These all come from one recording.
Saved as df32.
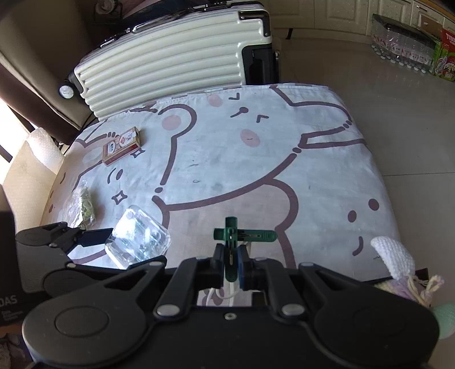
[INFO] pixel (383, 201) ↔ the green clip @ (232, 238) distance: 26 centimetres.
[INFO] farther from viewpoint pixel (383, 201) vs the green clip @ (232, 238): Pixel (383, 201).
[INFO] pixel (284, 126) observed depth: 36 centimetres.
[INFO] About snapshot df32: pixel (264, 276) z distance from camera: 8 centimetres.
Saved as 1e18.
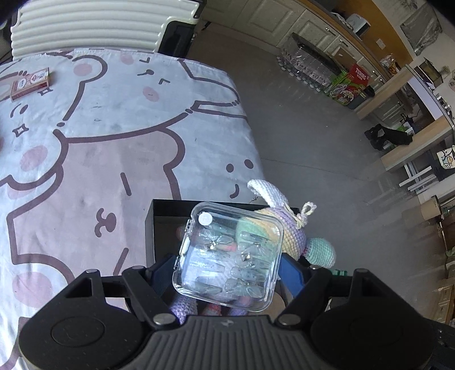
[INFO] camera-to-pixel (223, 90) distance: 43 centimetres.
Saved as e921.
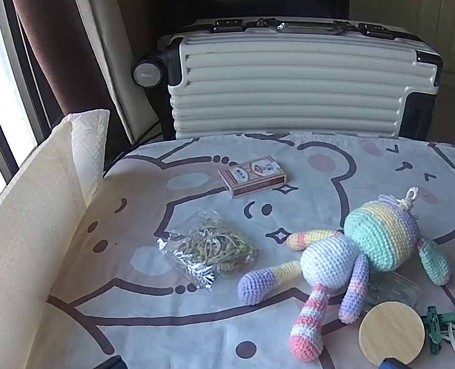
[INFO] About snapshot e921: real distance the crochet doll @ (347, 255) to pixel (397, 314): 8 centimetres.
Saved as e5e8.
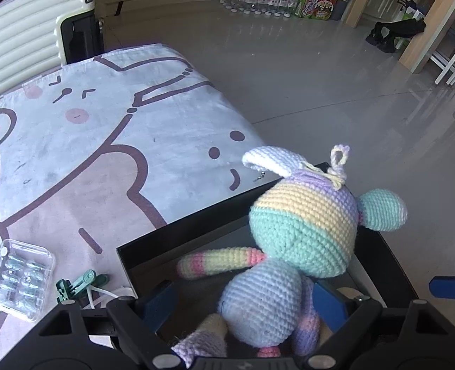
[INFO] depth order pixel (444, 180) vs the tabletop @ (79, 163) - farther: Pixel (444, 180).
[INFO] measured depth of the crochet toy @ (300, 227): 17 centimetres.
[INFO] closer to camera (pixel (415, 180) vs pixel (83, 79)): Pixel (83, 79).
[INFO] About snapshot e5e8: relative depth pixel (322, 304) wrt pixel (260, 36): -85 centimetres.
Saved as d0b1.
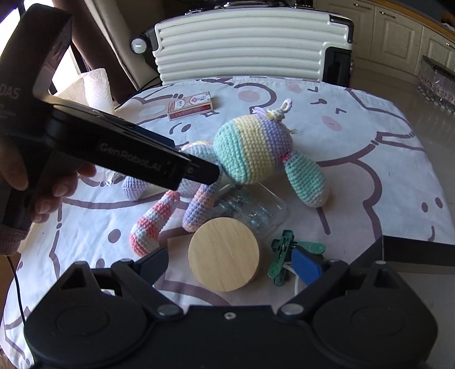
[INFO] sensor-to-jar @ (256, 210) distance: 23 centimetres.
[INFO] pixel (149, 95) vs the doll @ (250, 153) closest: The doll @ (250, 153).
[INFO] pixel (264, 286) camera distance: 18 centimetres.
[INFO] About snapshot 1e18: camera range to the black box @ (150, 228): 20 centimetres.
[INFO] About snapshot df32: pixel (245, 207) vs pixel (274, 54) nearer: Pixel (245, 207).
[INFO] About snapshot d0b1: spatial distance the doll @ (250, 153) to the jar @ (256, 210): 7 centimetres.
